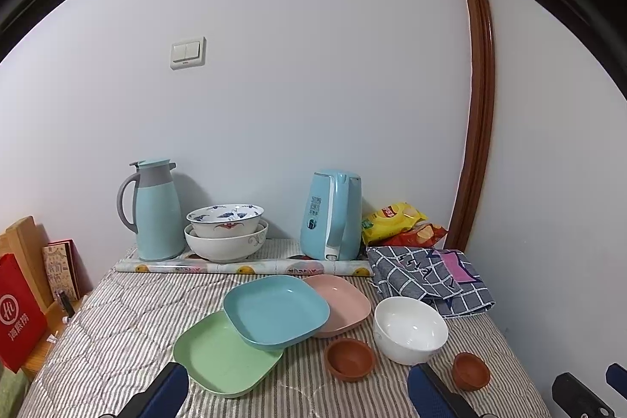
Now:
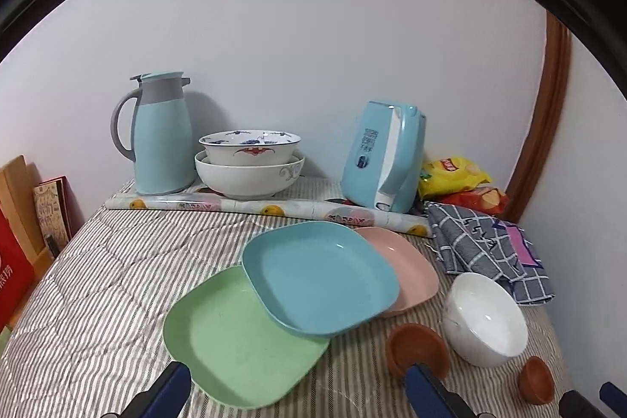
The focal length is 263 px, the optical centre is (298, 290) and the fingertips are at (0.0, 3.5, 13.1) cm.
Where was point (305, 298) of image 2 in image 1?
[266, 327]
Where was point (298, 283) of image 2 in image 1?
[262, 318]
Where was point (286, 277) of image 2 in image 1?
[254, 314]
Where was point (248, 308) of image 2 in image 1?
[230, 338]
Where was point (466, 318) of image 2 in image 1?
[389, 331]
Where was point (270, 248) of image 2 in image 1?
[242, 296]
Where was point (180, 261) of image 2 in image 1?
[180, 311]
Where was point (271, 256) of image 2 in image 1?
[243, 301]
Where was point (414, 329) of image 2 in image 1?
[348, 343]
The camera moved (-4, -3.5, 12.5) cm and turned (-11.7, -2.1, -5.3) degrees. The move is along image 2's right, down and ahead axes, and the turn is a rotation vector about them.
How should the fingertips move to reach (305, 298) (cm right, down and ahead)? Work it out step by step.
In image 1: (266, 327)
Lens distortion: small
Corrected for the turn = (266, 327) rotated by (11.7, 2.1, 5.3) degrees = (275, 270)
Shift in x = 275 - 305 = -30 px
Pixels from centre = 275 - 298 = -23 px
Depth = (focal length * move right - pixels from centre * move ahead) / shift = (263 * (-4) - (-23) * 12.5) / (-30) = (-1052 - (-287.5)) / (-30) = -764.5 / (-30) = 25.5 cm
Right of the camera = (x - centre x) * depth / focal length = (305 - 298) * 25.5 / 263 = 0.7 cm
Down from the camera = (y - centre y) * depth / focal length = (298 - 290) * 25.5 / 263 = 0.8 cm
Offset = (right, down, depth) - fingertips = (0.7, 0.8, 25.5) - (0.0, 3.5, 13.1) = (0.7, -2.7, 12.4) cm
Would the fingertips close on that exact spot? no
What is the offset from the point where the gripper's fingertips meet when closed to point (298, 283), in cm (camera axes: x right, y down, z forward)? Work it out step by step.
In image 1: (262, 318)
Lens distortion: small
Corrected for the turn = (262, 318) rotated by (11.7, 2.1, 5.3) degrees = (272, 261)
Shift in x = 272 - 298 = -26 px
Pixels from centre = 272 - 298 = -26 px
Depth = (focal length * move right - pixels from centre * move ahead) / shift = (263 * (-4) - (-26) * 12.5) / (-26) = (-1052 - (-325)) / (-26) = -727 / (-26) = 28.0 cm
Right of the camera = (x - centre x) * depth / focal length = (298 - 298) * 28.0 / 263 = 0.0 cm
Down from the camera = (y - centre y) * depth / focal length = (283 - 290) * 28.0 / 263 = -0.7 cm
Offset = (right, down, depth) - fingertips = (0.0, -0.7, 28.0) - (0.0, 3.5, 13.1) = (0.0, -4.2, 14.9) cm
Would the fingertips close on that exact spot? no
